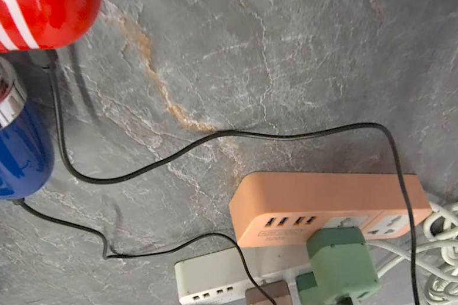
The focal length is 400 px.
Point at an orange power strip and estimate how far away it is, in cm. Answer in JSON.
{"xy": [283, 204], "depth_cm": 26.9}
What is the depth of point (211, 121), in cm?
22.3
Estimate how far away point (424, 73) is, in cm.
23.1
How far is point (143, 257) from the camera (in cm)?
34.4
